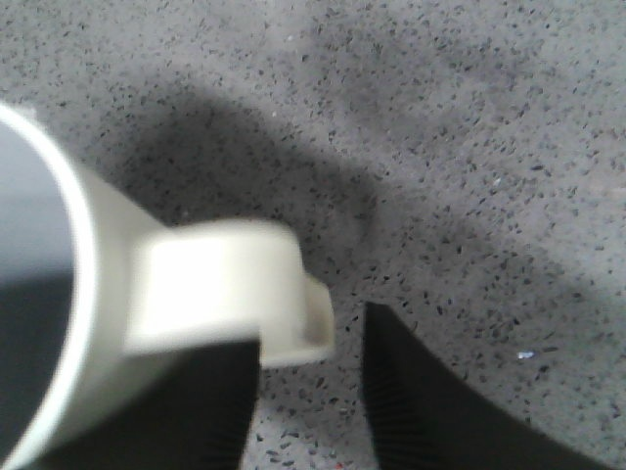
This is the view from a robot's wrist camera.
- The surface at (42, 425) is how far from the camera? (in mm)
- I'd estimate 78 mm.
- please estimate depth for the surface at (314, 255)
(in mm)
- Looks like 172 mm.
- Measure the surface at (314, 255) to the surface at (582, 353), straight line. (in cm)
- 9.0 cm or so.
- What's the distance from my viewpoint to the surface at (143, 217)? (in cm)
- About 12.0 cm from the camera.
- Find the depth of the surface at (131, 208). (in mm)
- About 116 mm.
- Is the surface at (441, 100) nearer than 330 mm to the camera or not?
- Yes
